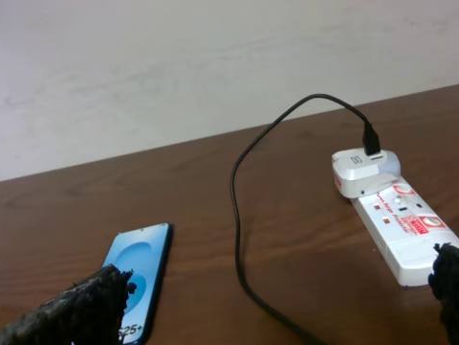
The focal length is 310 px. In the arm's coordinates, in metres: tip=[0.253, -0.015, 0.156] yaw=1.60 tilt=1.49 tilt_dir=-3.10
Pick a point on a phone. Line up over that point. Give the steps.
Phone: at (141, 245)
Spot straight below the gripper: below the picture
Offset right in the picture ≈ -0.172 m
Offset up in the picture ≈ 0.203 m
Picture right, in the arm's axes = (cos(yaw), sin(yaw)) = (cos(1.60), sin(1.60)) = (-0.029, 1.000)
Picture up, in the arm's axes = (-sin(yaw), cos(yaw)) = (-1.000, -0.029)
Move = offset right × picture right + offset up × picture up = -0.172 × (-0.029, 1.000) + 0.203 × (-1.000, -0.029) = (-0.198, -0.178) m
Goal = tip + move = (0.253, -0.015) + (-0.198, -0.178) = (0.055, -0.193) m
Distance to move = √((-0.198)² + (-0.178)²) = 0.266 m
Lined up before the move (within 0.02 m)? 0.266 ≥ 0.02, so no
